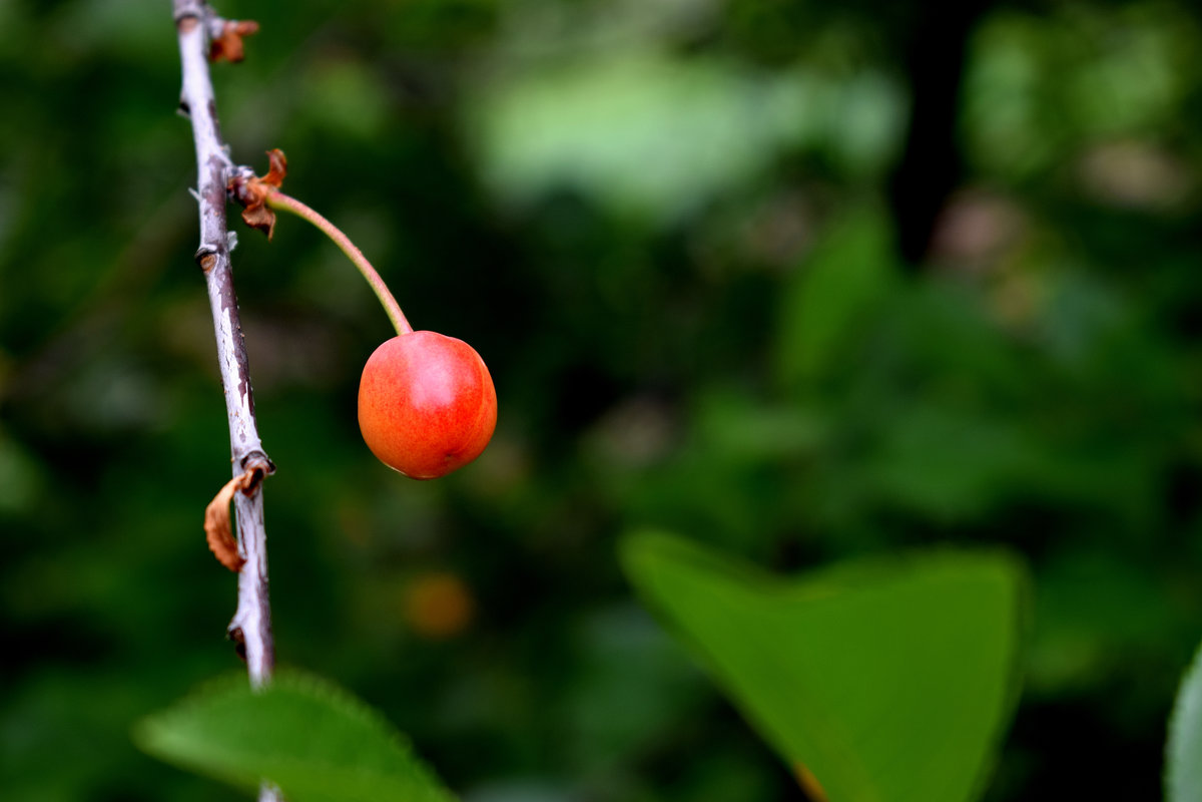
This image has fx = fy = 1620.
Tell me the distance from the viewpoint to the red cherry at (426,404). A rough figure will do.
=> Its depth is about 185 mm.
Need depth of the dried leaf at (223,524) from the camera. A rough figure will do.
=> 174 mm or so.
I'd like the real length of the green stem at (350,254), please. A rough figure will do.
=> Roughly 23 mm.
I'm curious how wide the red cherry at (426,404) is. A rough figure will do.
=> About 16 mm.
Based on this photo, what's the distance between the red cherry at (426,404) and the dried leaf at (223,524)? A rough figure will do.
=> About 27 mm, straight-line.
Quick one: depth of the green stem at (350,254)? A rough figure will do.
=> 189 mm.
